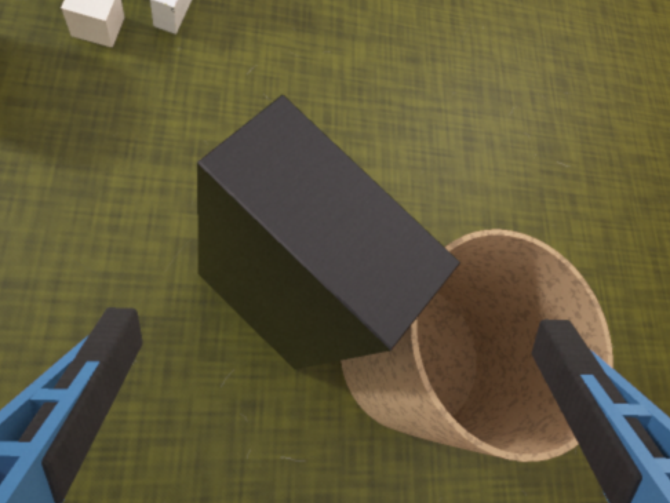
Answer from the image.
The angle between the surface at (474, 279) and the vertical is 1 deg.
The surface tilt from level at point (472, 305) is 88 deg.
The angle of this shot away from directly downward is 21 deg.
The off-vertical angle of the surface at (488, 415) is 1 deg.
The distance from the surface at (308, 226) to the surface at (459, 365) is 0.264 metres.
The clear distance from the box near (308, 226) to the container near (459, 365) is 0.006 metres.
